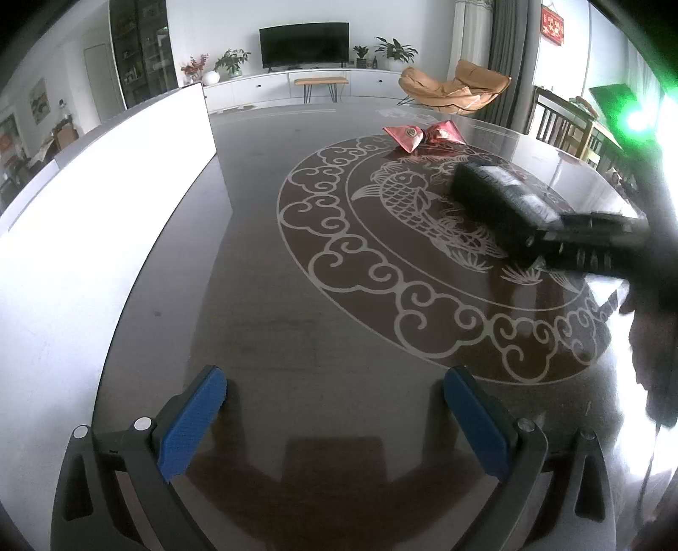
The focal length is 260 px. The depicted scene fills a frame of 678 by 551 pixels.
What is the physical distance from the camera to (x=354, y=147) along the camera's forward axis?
0.278m

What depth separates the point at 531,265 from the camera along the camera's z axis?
0.556 ft

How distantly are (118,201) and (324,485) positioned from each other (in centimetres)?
21.4

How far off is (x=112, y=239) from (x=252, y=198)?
12.5 centimetres

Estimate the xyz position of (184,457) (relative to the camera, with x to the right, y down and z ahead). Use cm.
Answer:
(-5.1, 5.5, 6.5)

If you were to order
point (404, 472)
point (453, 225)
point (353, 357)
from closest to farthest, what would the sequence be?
point (404, 472) < point (353, 357) < point (453, 225)

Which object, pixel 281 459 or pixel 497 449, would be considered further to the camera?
pixel 281 459

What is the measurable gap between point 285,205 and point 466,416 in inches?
7.66

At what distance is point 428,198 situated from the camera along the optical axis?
215 mm

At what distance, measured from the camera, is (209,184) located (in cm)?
23.6

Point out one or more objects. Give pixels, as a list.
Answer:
- board (106, 204)

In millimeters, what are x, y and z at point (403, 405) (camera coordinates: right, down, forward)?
(33, 53, 115)

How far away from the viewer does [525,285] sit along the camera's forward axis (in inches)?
6.19

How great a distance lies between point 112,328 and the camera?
0.431ft

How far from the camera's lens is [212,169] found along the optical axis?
25.8 centimetres

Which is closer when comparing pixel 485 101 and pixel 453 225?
pixel 453 225

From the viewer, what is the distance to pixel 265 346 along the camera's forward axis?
13.4 cm

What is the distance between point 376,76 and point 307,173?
8.846ft
